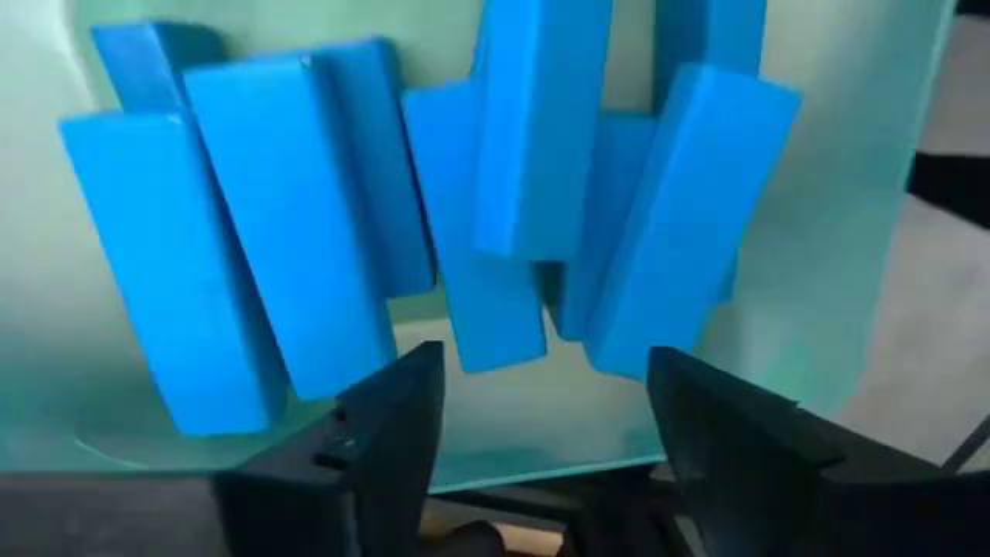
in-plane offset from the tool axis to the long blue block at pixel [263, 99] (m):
left: 0.054 / up: 0.056
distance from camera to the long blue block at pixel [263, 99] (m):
0.092
